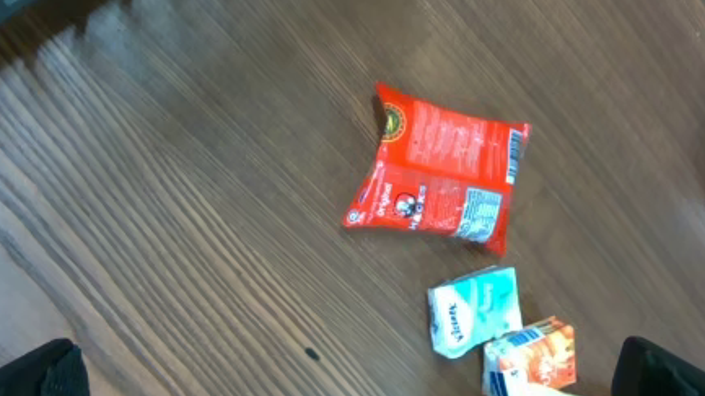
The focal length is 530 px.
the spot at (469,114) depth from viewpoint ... 17 inches
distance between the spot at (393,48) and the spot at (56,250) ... 11 inches
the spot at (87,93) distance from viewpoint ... 14 inches
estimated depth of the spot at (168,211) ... 14 inches
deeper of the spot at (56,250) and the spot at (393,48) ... The spot at (393,48)
